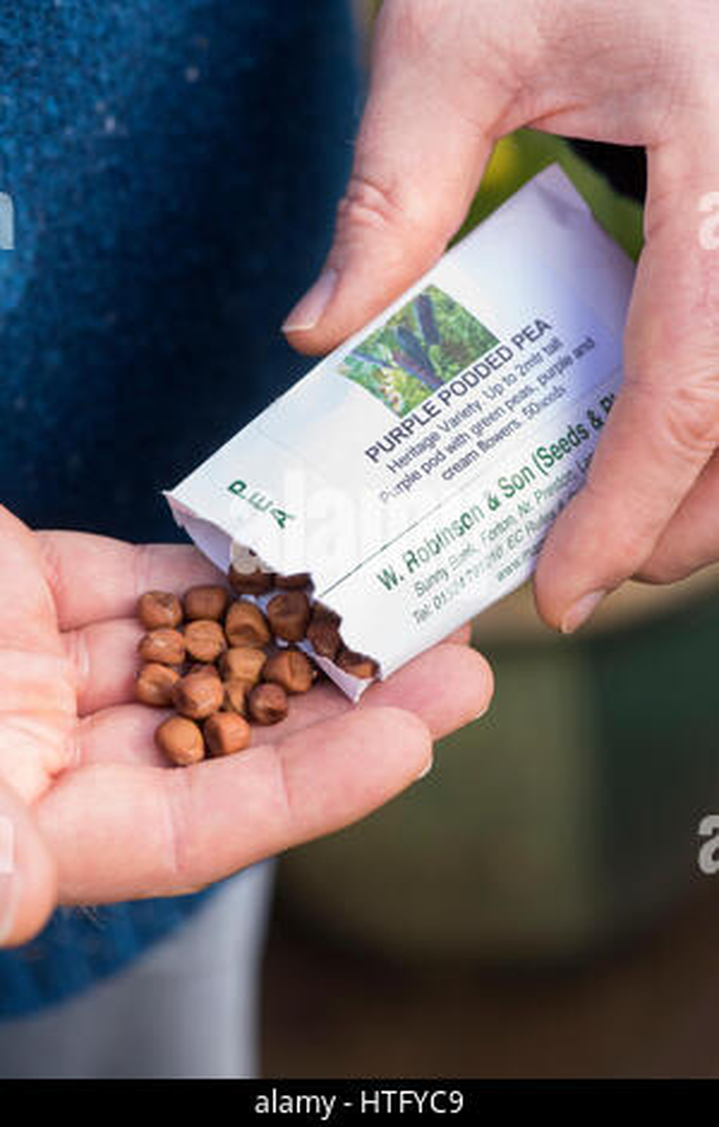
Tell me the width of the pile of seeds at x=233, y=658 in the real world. 3.8 cm
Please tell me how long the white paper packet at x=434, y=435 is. 9.4 cm
